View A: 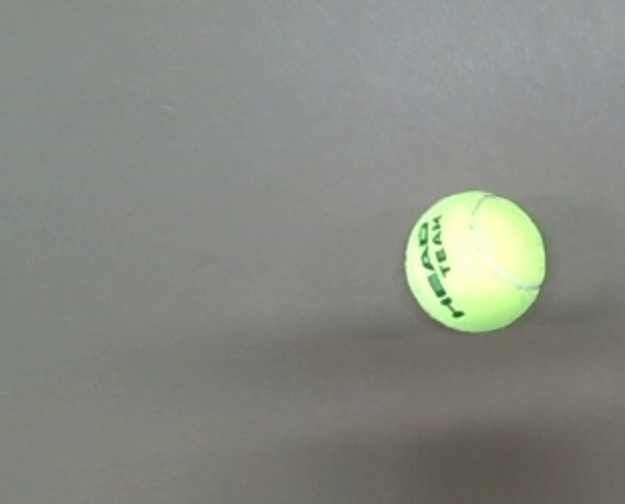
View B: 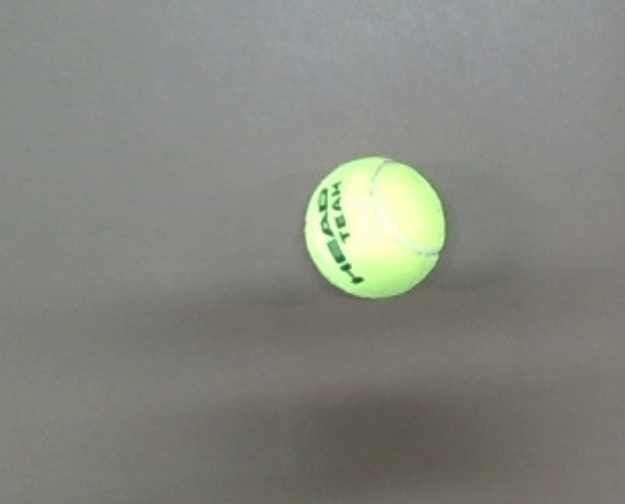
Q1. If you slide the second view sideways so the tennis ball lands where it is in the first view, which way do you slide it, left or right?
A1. right

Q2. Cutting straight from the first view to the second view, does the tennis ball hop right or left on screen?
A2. left

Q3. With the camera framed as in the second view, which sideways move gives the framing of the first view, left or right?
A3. left

